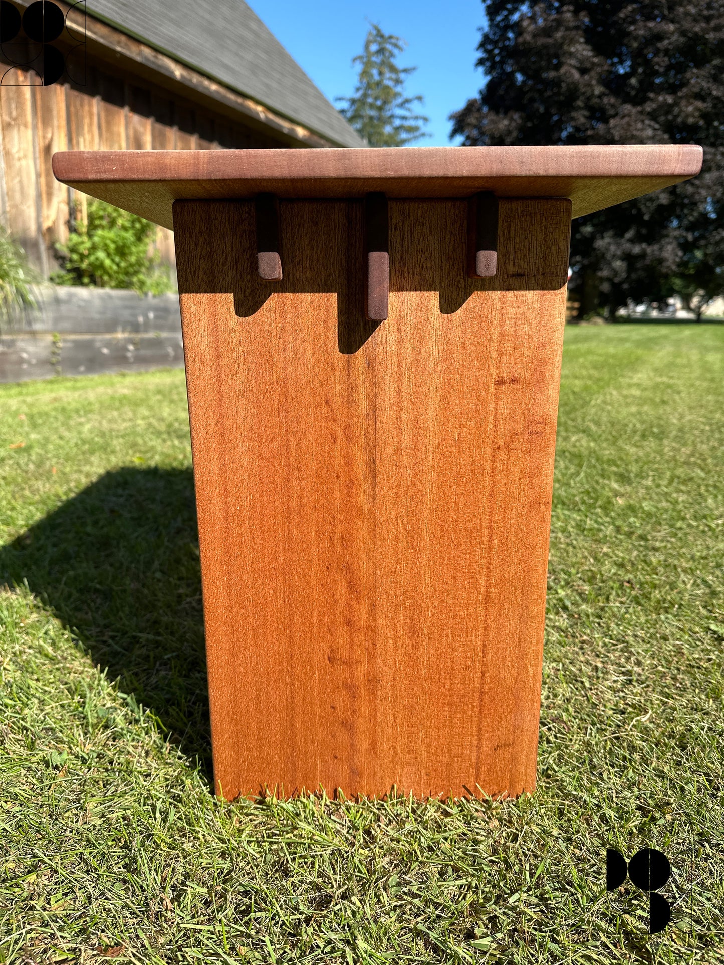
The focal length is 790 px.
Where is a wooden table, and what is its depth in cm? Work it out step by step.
Location: (372, 445)
Opposite edges: (372, 150), (372, 792)
Span in the image = 792 - 150 = 642 px
True span: about 46.0 cm
Depth = focal length * true span / span in the image = 790 * 46.0 / 642 = 56.6 cm
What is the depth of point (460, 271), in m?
0.54
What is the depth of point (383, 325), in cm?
55.0
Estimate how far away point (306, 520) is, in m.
0.58
